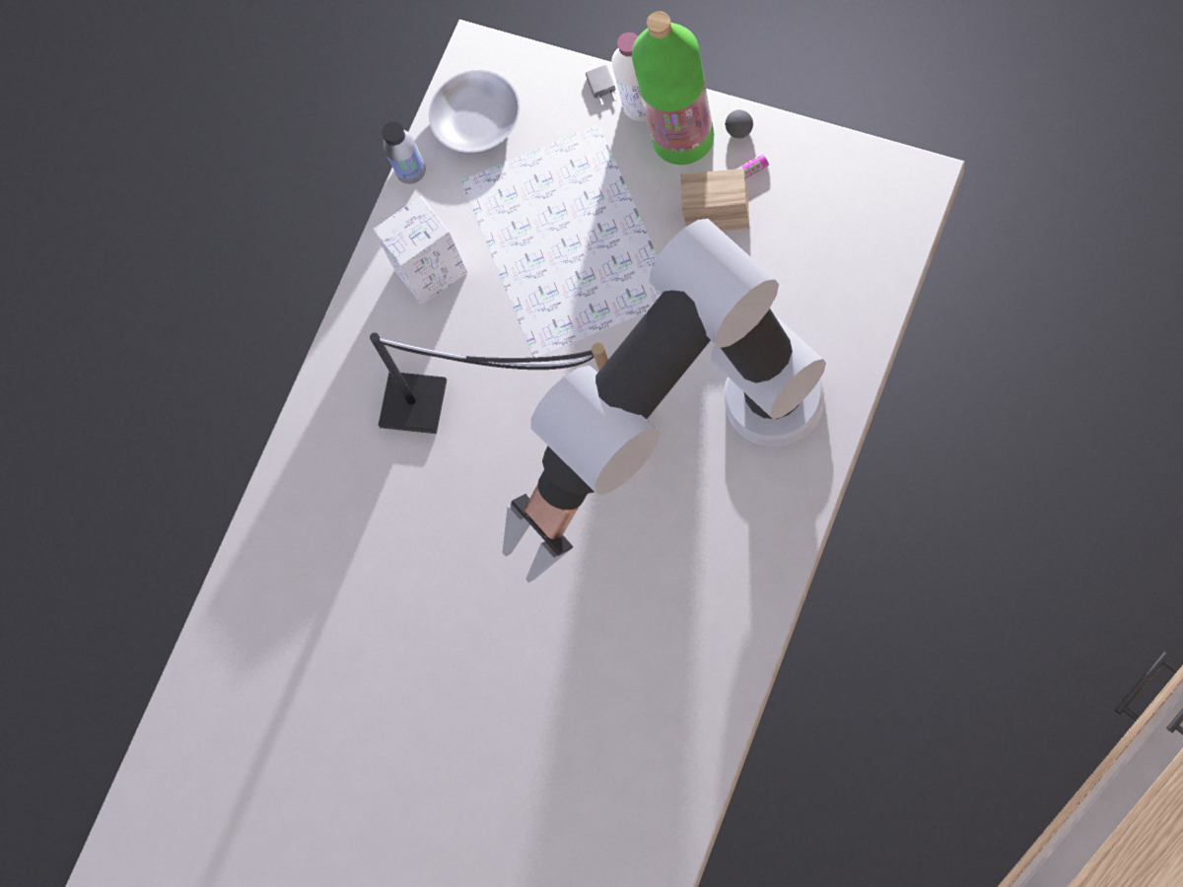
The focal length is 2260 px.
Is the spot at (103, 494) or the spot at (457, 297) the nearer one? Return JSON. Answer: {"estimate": "spot at (457, 297)"}
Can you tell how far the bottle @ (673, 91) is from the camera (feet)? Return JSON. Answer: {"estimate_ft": 9.6}
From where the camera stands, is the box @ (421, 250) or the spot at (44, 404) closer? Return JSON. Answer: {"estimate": "box @ (421, 250)"}
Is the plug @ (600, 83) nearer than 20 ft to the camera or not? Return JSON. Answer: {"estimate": true}
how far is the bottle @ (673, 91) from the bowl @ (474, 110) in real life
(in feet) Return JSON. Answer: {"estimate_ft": 1.2}
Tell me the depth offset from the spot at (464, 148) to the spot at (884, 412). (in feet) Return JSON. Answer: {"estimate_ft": 1.8}
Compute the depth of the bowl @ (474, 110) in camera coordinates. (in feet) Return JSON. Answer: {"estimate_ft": 10.5}
